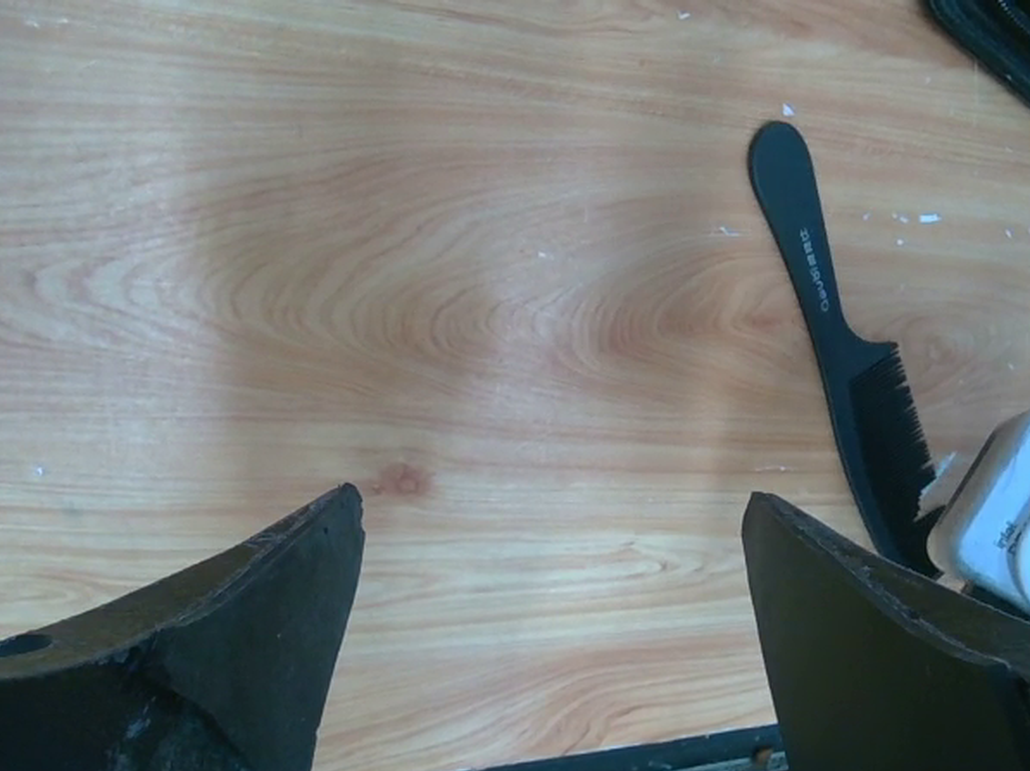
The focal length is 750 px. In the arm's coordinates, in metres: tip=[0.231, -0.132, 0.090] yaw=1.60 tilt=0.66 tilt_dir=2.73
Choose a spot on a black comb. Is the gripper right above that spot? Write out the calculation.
Black comb: pixel (872, 406)
Spot straight below the gripper: (466, 401)
Gap right in the image ≈ 0.149 m
Gap up in the image ≈ -0.012 m
Image right, in the arm's axes = (cos(yaw), sin(yaw)) = (cos(1.60), sin(1.60)) = (-0.029, 1.000)
Image up, in the arm's axes = (-sin(yaw), cos(yaw)) = (-1.000, -0.029)
Move = gap right * image right + gap up * image up = 0.149 * (-0.029, 1.000) + (-0.012) * (-1.000, -0.029) = (0.008, 0.149) m
Target = tip + move = (0.231, -0.132) + (0.008, 0.149) = (0.239, 0.017) m
Length of the move = sqrt(0.008^2 + 0.149^2) = 0.149 m
Lined up (within 0.02 m)? 0.149 >= 0.02, so no
